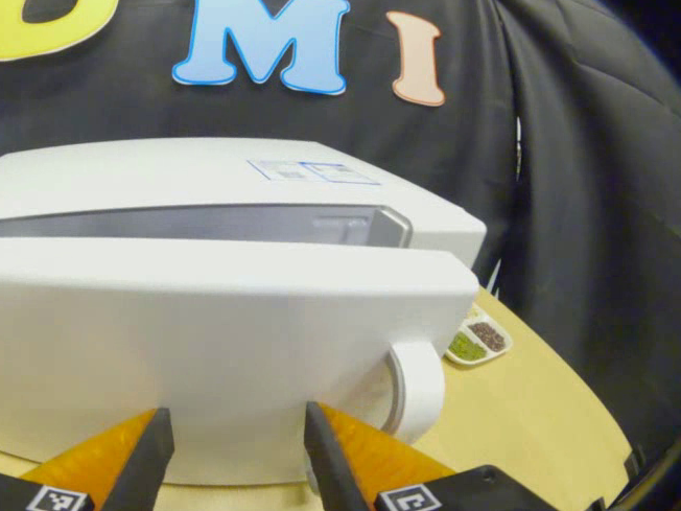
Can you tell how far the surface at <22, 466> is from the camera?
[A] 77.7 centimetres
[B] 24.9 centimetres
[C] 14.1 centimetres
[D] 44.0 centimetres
C
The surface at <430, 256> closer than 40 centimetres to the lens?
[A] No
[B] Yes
B
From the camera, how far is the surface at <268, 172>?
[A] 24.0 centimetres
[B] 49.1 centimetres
A
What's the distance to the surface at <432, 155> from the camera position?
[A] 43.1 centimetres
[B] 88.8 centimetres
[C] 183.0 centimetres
B
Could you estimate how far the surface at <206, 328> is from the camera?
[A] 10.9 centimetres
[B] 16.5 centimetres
A
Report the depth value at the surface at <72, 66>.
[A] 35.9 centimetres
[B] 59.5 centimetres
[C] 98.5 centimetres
A
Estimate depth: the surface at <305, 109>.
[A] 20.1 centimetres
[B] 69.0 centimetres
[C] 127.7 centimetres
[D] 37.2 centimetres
B
